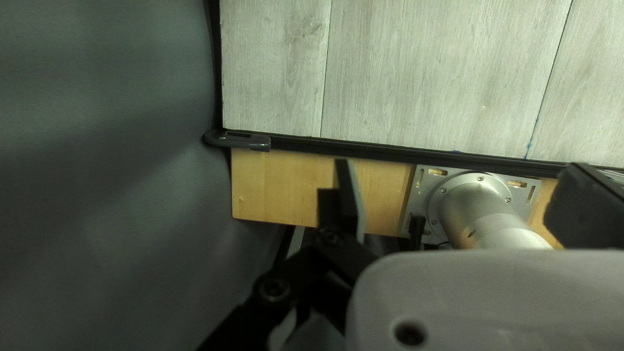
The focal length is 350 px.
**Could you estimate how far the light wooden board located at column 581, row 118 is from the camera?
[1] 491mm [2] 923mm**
1

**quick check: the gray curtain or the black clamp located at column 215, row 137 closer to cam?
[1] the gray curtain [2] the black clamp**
1

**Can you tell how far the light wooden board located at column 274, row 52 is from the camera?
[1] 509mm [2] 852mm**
1

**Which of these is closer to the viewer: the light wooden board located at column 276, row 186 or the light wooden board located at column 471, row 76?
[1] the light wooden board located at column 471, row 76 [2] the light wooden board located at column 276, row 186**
1

